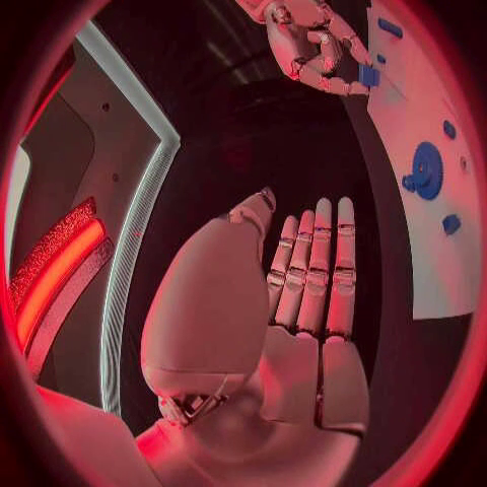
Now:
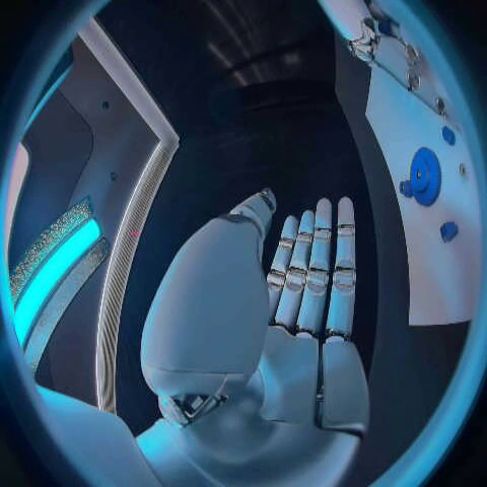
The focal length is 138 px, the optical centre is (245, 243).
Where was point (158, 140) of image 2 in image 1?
[159, 140]
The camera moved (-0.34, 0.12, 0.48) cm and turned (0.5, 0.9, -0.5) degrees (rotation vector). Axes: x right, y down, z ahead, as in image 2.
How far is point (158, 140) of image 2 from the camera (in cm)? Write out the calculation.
Match in image 1: (159, 140)
Lens distortion: too large to triangulate
Depth by eye ~ 138.4 cm
